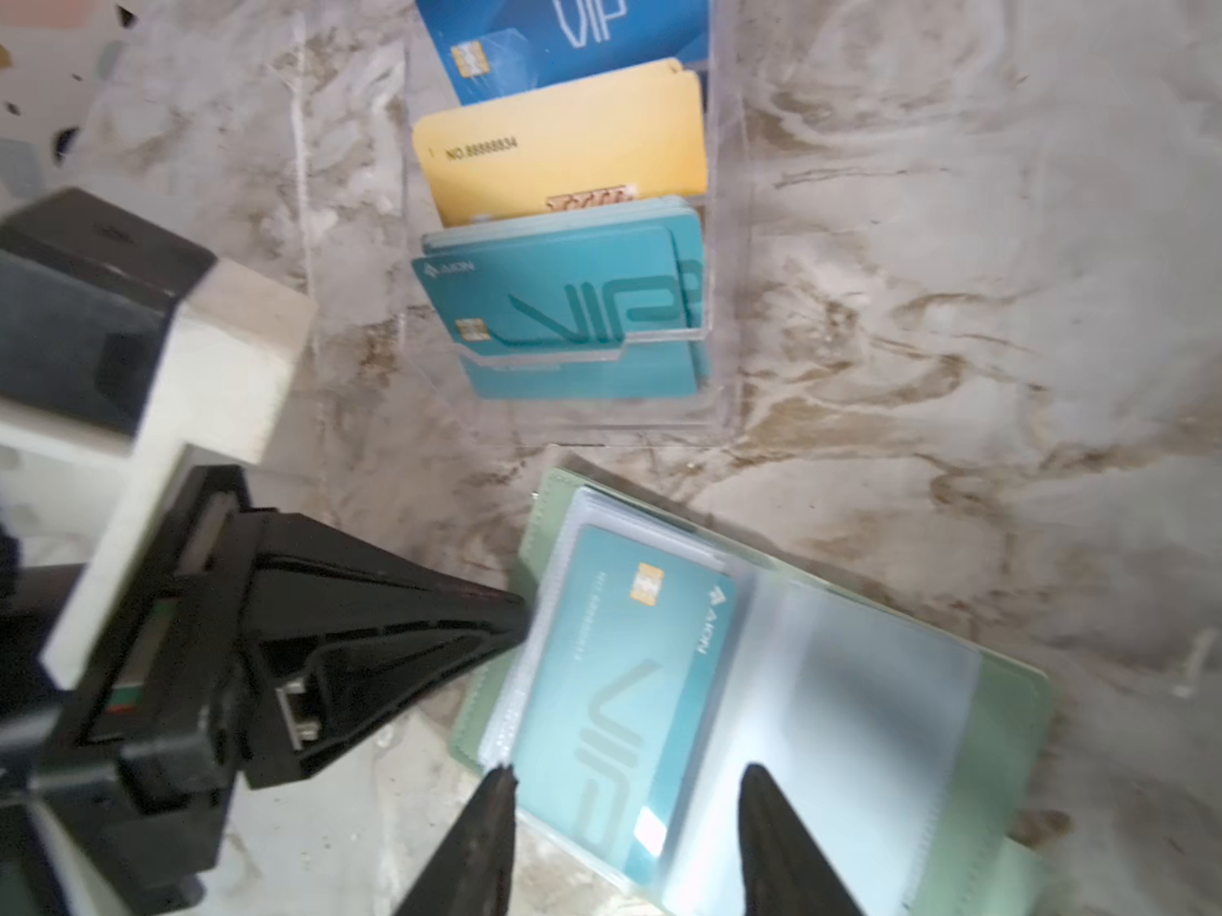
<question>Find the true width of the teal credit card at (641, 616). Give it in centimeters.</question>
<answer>Approximately 5.5 cm.</answer>
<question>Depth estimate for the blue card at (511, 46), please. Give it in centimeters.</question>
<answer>Roughly 16.9 cm.</answer>
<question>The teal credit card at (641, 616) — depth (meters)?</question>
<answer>0.171 m, roughly.</answer>
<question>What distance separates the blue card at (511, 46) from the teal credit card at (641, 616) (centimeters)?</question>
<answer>I get 17.0 cm.</answer>
